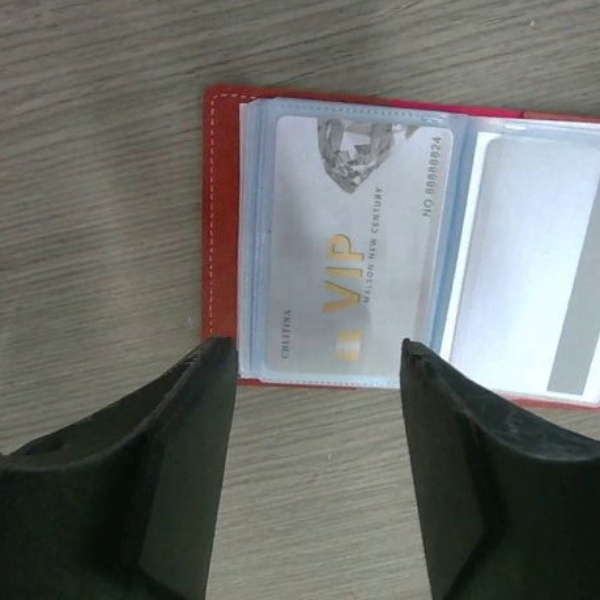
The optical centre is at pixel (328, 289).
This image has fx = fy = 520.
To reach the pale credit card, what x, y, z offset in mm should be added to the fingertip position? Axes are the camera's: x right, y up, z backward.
[13, 51, -11]
